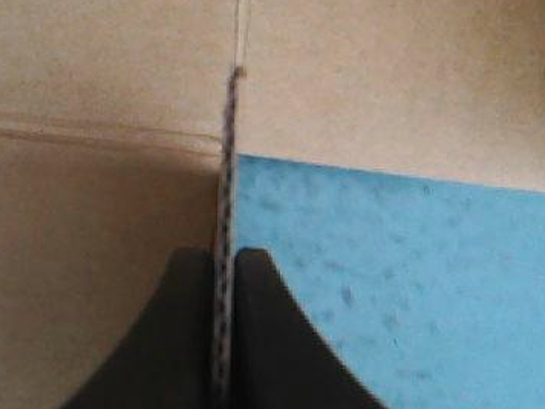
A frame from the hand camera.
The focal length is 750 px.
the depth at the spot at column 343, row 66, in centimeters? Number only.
22.1
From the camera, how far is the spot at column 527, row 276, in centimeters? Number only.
24.5
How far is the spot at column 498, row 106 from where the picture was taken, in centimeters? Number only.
23.6
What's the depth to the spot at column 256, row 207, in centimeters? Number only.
21.7
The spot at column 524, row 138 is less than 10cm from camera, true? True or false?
False
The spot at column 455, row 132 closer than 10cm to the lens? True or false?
False
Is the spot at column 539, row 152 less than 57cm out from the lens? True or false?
True
